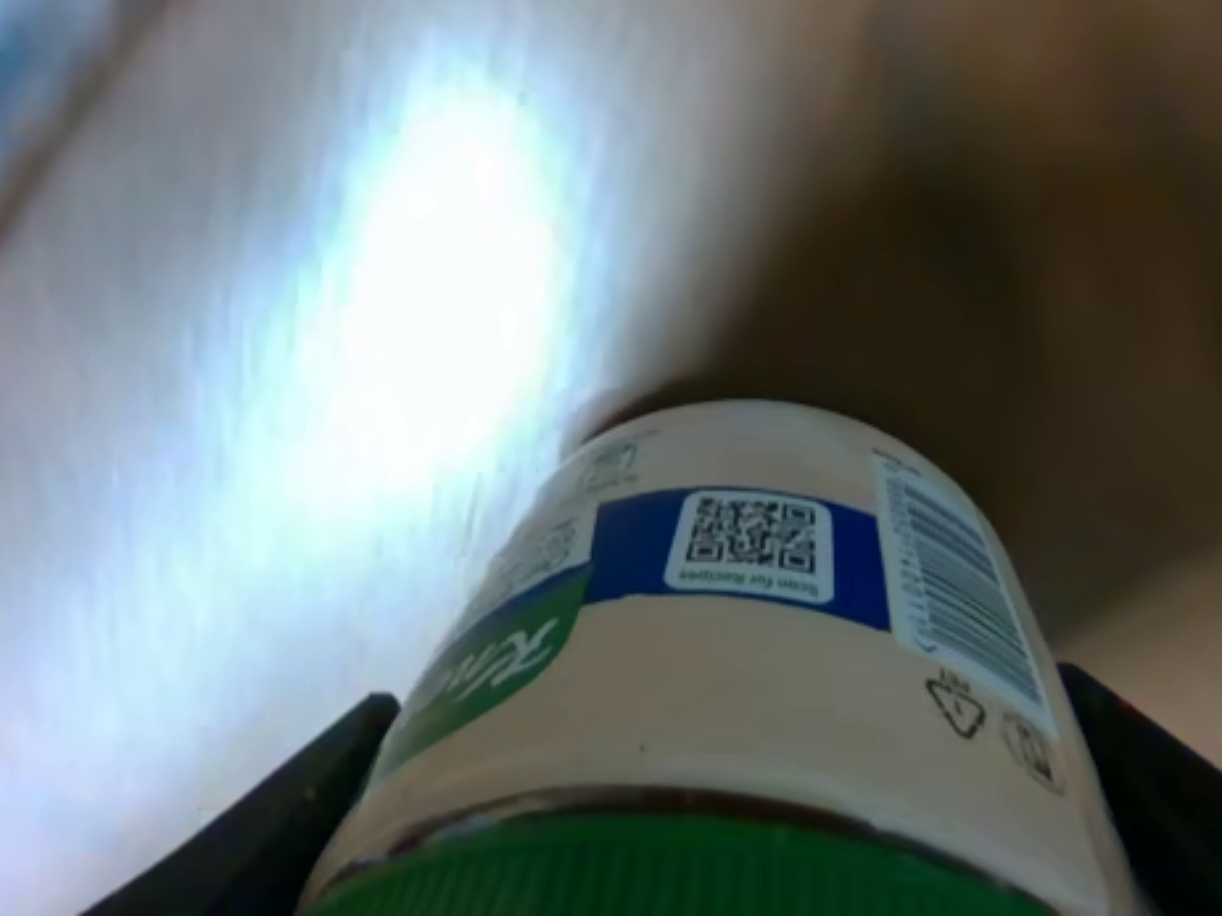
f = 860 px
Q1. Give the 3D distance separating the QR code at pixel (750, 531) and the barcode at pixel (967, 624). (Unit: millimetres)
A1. roughly 20 millimetres

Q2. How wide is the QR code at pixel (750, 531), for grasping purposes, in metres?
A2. roughly 0.011 metres

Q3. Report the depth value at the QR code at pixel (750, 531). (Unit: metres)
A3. roughly 0.076 metres

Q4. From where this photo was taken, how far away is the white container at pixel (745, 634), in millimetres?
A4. roughly 65 millimetres

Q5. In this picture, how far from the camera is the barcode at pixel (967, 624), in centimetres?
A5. roughly 7.4 centimetres

